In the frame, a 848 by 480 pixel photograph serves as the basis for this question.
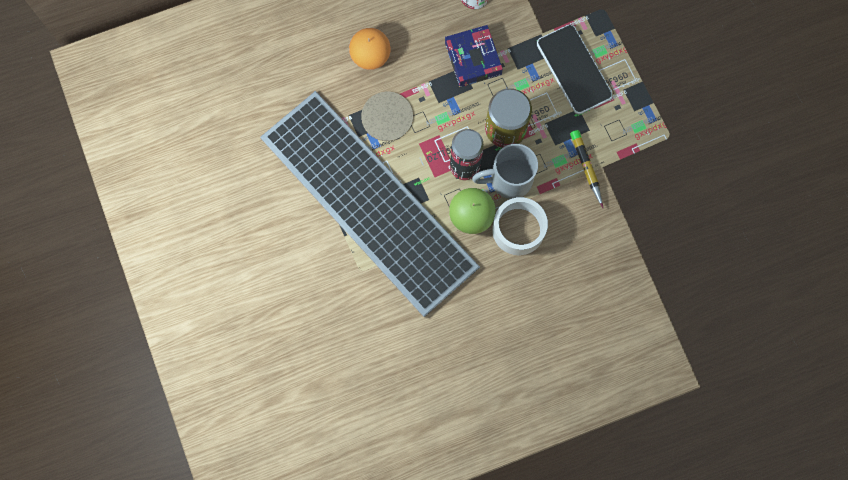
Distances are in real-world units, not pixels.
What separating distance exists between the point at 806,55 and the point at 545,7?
680 mm

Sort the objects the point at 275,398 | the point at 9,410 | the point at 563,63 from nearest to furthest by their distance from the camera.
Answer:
the point at 275,398, the point at 563,63, the point at 9,410

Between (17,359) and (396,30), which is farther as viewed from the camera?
(17,359)

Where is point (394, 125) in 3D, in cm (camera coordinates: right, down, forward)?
(-5.3, -20.4, 199.1)

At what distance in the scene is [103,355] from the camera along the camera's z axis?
8.817 feet

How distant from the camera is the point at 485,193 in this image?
190.7 cm

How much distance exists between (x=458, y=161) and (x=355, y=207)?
205 mm

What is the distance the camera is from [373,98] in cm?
200.3

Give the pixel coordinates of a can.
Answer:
(466,154)

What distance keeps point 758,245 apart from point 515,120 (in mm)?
1120

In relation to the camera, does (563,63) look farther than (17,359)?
No

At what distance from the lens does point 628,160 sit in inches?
110.27

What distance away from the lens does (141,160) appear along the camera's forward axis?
1980 millimetres

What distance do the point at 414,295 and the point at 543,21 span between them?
1.222 meters

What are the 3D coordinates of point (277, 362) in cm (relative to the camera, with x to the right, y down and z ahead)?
(-25.0, 20.9, 190.0)

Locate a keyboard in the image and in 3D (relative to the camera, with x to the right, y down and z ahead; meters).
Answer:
[370, 203], at (-0.093, -0.064, 1.949)

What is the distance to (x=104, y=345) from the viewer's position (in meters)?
2.693

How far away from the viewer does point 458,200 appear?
1.897m

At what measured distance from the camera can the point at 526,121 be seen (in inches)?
74.19
